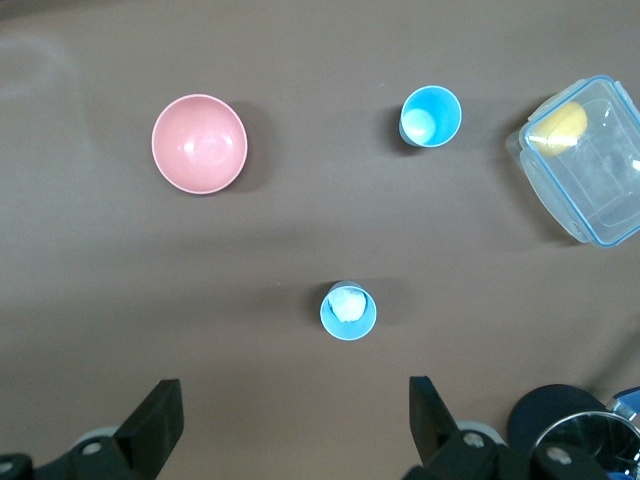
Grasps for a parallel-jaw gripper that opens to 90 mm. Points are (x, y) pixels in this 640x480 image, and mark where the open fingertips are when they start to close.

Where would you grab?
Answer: [[328, 283], [377, 312]]

